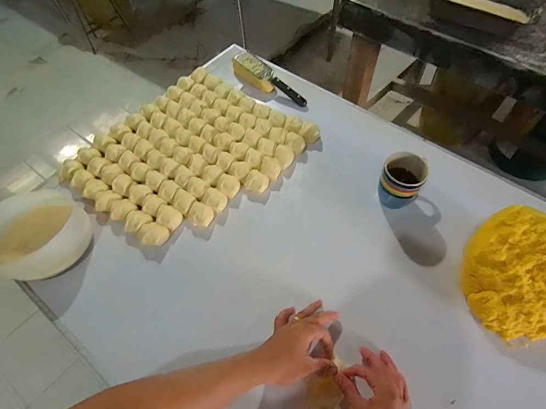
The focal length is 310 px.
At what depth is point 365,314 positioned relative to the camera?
0.601 metres

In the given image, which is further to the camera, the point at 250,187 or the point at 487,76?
the point at 487,76

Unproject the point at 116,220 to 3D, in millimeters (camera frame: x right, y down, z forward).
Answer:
(-324, 34, 682)

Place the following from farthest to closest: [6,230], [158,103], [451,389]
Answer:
[158,103] > [6,230] > [451,389]

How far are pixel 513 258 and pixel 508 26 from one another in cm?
105.5

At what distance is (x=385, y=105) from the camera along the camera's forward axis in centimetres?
207.6

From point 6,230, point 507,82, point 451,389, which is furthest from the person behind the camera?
point 507,82

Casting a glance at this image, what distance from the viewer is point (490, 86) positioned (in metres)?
1.631

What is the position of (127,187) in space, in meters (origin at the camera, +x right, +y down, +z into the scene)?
(-0.308, -0.037, 0.698)

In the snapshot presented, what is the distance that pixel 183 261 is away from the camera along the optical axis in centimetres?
65.1

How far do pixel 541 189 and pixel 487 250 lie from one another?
1.729 metres

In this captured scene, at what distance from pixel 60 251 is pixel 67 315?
12.0cm

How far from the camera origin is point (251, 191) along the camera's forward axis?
69.4 centimetres

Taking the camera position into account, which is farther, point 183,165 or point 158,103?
point 158,103

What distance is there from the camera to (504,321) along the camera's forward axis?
49.2 cm

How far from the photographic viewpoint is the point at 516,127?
164.3 cm

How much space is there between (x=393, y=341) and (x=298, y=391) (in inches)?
7.93

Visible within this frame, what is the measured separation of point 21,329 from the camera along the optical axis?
58.06 inches

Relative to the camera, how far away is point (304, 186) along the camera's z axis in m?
0.717

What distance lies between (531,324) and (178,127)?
823 mm

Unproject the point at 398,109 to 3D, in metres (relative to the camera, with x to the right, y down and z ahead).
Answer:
(0.870, -0.659, 2.064)

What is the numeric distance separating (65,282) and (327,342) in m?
0.514

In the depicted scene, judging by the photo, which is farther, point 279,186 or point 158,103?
point 158,103
